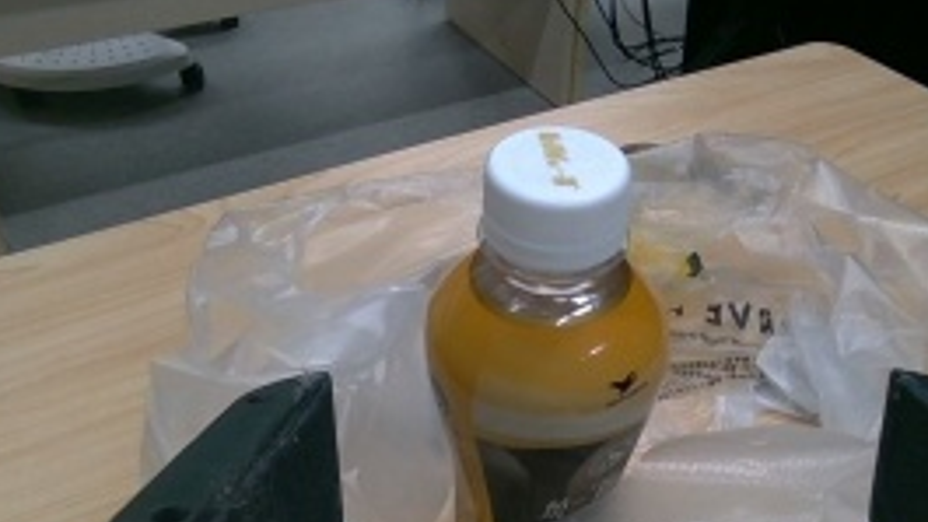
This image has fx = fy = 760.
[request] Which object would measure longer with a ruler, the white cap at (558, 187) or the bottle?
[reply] bottle
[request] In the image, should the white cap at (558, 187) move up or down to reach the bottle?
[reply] down
